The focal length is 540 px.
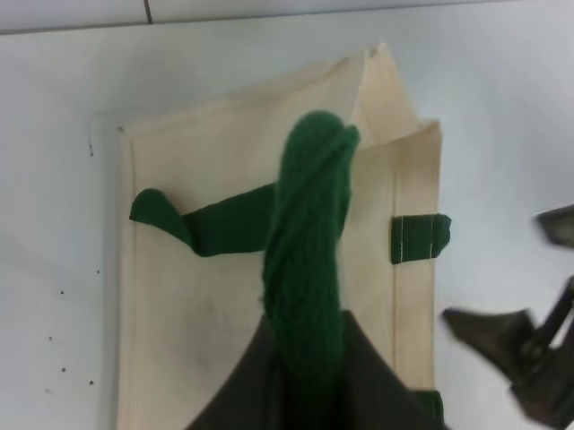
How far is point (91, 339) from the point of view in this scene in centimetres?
43.8

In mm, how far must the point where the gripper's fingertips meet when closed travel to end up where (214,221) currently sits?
317

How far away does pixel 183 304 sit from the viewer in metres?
0.44

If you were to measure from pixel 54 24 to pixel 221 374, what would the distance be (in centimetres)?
33.0

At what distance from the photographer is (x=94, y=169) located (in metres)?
0.46

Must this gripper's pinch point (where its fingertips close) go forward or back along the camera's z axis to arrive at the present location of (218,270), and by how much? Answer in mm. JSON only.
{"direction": "forward", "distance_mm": 319}

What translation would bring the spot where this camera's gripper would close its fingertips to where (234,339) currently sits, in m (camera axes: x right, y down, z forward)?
(-0.049, 0.066, 0.311)

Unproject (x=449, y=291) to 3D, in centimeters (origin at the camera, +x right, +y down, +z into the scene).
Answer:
(13.6, 6.3, 47.0)

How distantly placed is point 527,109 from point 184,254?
34.0cm

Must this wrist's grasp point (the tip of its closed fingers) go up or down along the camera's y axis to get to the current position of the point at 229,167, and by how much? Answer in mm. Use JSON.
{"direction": "up", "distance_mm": 73}

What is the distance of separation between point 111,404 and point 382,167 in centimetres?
29.0

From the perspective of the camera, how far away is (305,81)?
1.532 ft

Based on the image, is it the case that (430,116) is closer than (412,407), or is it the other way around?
(412,407)

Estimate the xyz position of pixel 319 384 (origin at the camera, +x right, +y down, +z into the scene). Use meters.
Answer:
(0.005, 0.030, 0.097)

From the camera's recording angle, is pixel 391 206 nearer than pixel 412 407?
No

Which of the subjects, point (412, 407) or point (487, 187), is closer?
point (412, 407)

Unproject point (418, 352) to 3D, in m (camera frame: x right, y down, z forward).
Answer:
(0.105, 0.112, 0.456)

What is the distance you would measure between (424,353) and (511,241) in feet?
0.42

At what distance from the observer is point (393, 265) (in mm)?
460

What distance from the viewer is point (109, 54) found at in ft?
1.56

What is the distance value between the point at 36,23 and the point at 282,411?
48.1 centimetres

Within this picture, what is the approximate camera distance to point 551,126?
1.669 feet

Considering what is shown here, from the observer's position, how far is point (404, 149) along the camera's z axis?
0.47 m

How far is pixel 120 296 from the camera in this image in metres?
0.45

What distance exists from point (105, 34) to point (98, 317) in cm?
24.3
